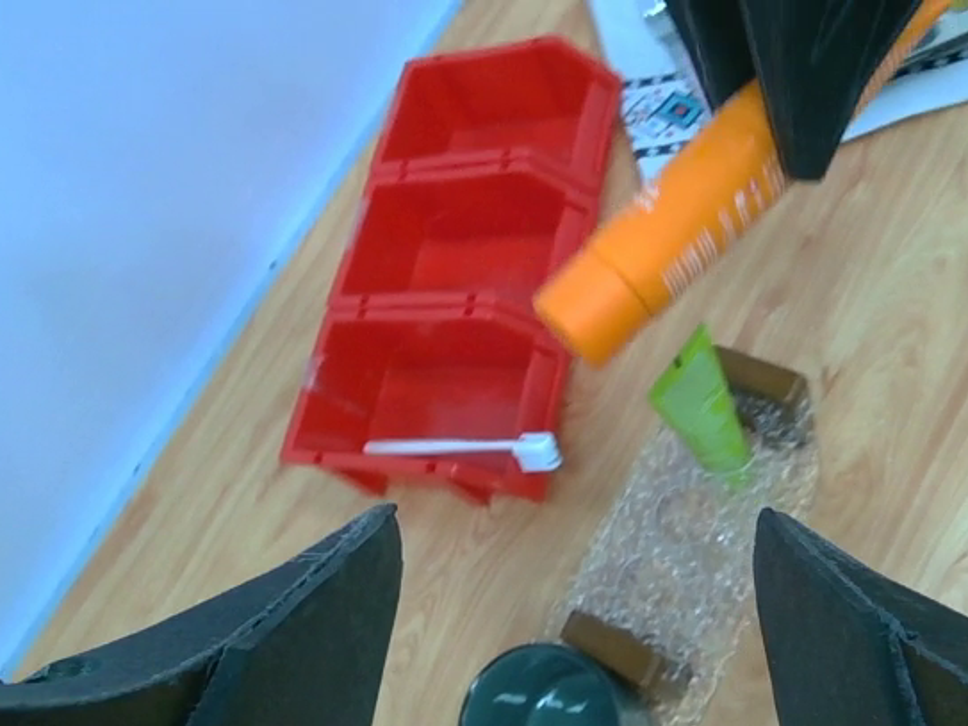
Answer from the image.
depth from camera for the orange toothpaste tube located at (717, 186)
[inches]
Roughly 8.3 in from the viewpoint.
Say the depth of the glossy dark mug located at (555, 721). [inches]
18.5 in from the camera.
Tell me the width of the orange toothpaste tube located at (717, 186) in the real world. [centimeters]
Around 2.8 cm across.
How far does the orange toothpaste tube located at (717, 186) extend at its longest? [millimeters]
Best guess, 82 mm.
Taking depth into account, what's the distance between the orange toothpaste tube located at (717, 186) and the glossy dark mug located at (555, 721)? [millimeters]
The distance is about 357 mm.
